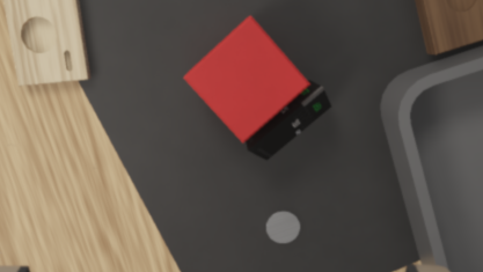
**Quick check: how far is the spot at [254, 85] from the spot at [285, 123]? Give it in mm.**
34

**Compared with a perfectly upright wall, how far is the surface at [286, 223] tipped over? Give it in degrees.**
90

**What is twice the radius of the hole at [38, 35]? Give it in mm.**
25

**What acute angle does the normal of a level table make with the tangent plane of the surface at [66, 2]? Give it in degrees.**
90

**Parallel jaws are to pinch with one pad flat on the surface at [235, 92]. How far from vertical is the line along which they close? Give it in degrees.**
0

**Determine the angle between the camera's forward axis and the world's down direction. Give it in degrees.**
11

